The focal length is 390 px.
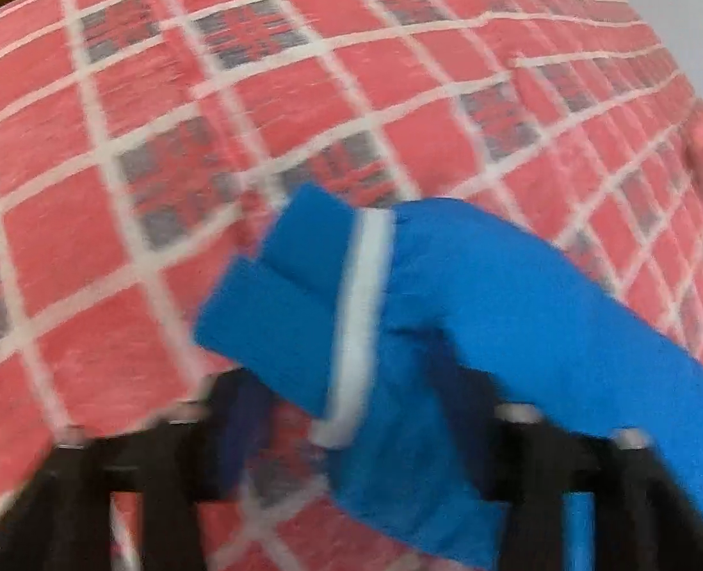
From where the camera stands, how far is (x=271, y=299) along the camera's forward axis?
0.111 m

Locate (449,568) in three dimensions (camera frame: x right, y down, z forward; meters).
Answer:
(0.036, 0.109, 0.118)

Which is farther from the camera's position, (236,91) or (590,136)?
(590,136)

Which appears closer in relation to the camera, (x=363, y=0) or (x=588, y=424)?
(x=588, y=424)

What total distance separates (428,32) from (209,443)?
8.55 inches

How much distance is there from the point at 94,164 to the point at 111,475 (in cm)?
10.6

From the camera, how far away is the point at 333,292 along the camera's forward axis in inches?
4.54

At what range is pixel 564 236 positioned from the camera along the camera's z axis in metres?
0.173

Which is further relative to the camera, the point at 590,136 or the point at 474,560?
the point at 590,136

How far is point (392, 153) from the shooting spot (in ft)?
0.502

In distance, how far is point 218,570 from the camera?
0.318ft

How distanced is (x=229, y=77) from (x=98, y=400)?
0.431 feet

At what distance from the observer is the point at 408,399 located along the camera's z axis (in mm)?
107

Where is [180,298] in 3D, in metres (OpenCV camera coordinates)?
(-0.054, 0.005, 0.116)

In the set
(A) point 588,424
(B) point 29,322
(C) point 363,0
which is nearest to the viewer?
(B) point 29,322

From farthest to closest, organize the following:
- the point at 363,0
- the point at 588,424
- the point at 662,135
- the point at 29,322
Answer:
the point at 662,135
the point at 363,0
the point at 588,424
the point at 29,322

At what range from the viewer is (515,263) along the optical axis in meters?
0.124

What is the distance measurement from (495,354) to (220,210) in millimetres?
101

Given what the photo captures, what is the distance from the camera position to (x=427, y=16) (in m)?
0.188

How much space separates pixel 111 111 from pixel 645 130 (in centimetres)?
37.1

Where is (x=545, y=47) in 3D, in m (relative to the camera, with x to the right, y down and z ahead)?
(0.144, -0.170, 0.223)

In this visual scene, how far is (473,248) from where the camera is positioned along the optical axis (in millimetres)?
121

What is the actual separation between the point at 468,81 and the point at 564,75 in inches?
4.15
